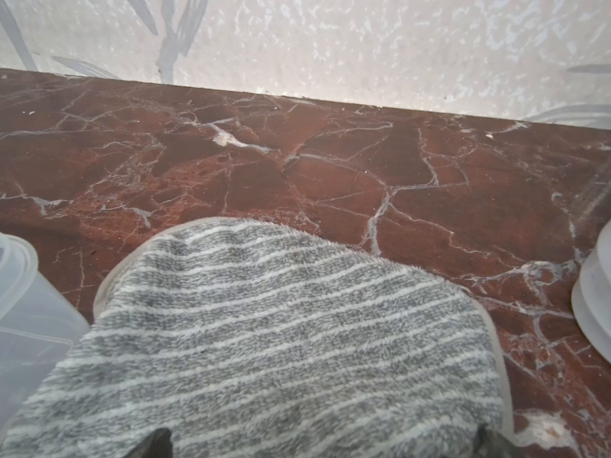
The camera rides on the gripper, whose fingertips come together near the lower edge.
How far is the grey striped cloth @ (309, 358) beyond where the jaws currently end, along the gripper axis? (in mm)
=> 69 mm from the fingertips.
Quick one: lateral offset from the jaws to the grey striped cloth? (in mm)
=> About 8 mm left.
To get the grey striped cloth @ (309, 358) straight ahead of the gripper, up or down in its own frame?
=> The gripper should go down.
